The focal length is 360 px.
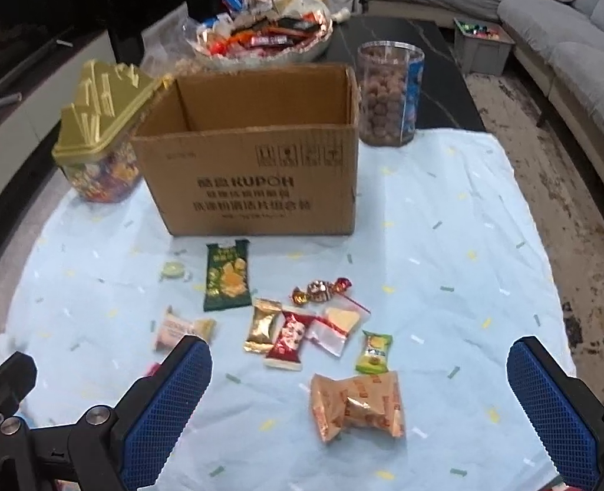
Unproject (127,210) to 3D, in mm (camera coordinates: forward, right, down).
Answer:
(492, -259, -48)

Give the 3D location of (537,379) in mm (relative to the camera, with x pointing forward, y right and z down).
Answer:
(80, 64, 39)

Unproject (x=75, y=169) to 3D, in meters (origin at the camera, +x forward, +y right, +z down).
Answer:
(0.462, -0.345, -0.107)

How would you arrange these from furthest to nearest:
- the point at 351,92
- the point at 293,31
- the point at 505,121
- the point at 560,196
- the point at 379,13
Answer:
the point at 379,13 > the point at 505,121 > the point at 560,196 > the point at 293,31 > the point at 351,92

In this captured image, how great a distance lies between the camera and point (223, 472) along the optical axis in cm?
27.1

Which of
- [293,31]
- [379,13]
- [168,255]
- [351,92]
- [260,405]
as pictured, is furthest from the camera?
[379,13]

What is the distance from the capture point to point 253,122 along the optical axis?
18.47 inches

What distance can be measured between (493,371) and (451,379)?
0.146ft

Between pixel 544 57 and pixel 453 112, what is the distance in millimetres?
887

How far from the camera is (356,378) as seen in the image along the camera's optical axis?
0.296m

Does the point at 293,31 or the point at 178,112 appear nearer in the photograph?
the point at 178,112

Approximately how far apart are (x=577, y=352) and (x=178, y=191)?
88.3 centimetres

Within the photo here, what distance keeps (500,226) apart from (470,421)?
0.247m

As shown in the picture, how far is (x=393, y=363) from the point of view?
322 millimetres

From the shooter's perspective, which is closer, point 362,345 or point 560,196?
point 362,345

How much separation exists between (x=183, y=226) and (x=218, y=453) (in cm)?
26.2

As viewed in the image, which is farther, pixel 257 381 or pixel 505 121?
pixel 505 121

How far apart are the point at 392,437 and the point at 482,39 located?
1757mm

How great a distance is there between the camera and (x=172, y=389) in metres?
0.089

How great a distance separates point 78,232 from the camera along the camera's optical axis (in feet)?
1.559

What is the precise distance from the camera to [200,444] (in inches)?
11.37

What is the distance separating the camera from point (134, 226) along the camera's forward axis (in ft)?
1.541

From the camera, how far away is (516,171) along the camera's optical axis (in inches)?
41.40
